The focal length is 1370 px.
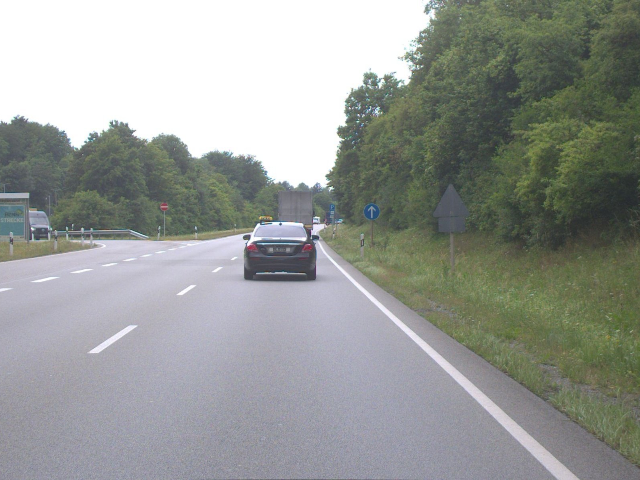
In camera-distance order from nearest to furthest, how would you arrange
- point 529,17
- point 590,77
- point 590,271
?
point 590,271, point 590,77, point 529,17

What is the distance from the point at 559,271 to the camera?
3093 cm

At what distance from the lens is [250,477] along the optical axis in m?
8.10

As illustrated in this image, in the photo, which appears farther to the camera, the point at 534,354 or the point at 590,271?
the point at 590,271

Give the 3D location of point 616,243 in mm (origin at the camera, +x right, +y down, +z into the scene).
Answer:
(6487, 71, 30124)

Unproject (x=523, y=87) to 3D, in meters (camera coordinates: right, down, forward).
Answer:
(6.67, -4.96, 45.09)

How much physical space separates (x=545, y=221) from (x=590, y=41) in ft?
20.4

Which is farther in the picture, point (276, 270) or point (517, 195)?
point (517, 195)

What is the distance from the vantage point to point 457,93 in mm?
47923

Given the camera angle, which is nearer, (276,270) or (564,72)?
(276,270)

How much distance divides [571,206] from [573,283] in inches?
184

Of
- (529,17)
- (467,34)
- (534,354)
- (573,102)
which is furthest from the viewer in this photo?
(467,34)

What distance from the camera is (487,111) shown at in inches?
1816

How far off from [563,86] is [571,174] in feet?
30.8

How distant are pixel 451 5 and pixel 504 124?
2689 cm

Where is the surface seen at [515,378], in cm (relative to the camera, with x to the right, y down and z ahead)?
(189, 134, 1333)

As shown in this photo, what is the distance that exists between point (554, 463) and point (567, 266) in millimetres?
22824

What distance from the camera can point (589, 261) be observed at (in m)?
29.6

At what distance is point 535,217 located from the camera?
1515 inches

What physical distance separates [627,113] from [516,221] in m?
10.5

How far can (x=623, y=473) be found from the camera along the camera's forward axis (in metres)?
8.39

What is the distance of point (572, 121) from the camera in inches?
1410

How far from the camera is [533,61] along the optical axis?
4439 cm
